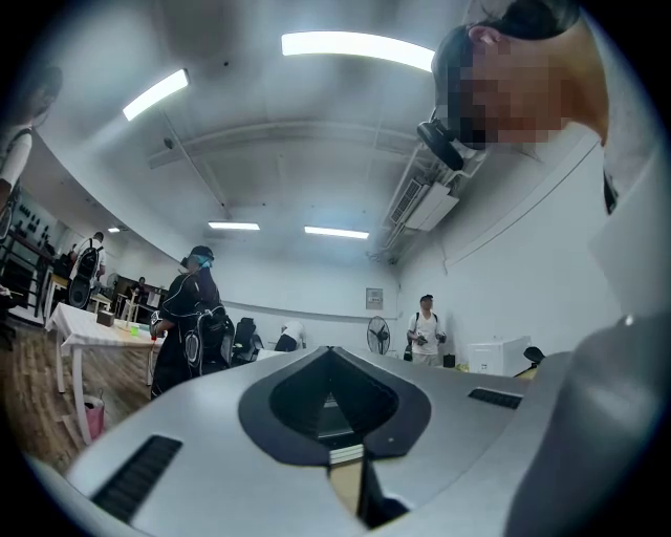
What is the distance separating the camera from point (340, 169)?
232.3cm

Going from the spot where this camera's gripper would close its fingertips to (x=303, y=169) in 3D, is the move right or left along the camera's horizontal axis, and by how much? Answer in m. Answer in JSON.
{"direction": "left", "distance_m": 0.502}

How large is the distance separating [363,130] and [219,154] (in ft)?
7.428

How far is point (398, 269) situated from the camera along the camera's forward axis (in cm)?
422.7

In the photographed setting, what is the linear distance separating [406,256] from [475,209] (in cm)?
218.5

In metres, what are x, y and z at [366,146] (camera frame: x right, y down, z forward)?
(0.463, -1.697, 1.837)

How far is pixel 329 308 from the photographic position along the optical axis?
3.913 metres

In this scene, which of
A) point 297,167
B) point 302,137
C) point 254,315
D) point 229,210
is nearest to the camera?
point 302,137

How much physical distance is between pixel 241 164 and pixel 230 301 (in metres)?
3.378

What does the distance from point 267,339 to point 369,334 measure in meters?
2.510

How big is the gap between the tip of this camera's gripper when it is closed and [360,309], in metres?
4.018

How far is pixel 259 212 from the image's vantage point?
334.3cm

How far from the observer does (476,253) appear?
5.759 feet

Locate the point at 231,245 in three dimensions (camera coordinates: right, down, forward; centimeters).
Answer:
(-305.8, -67.7, 422.7)

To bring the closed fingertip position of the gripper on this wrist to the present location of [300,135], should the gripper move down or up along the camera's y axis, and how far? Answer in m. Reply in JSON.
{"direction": "up", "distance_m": 1.952}

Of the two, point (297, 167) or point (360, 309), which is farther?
point (360, 309)

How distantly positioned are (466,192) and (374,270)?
2.831m

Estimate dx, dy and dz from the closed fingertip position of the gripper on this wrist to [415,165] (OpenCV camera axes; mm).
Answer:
(1159, -1515, 1729)

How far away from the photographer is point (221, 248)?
165.08 inches

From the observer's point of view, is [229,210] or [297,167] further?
[229,210]

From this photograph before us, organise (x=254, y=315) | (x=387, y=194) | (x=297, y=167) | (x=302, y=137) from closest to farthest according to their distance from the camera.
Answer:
(x=302, y=137) → (x=297, y=167) → (x=387, y=194) → (x=254, y=315)

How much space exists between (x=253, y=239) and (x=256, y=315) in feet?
7.048

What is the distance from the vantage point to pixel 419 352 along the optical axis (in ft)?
6.492

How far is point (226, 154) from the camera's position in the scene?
6.350ft

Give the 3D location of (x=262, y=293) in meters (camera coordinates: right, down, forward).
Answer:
(-1.857, 0.654, 3.922)

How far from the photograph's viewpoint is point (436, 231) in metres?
2.708

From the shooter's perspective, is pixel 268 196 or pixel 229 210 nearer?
pixel 268 196
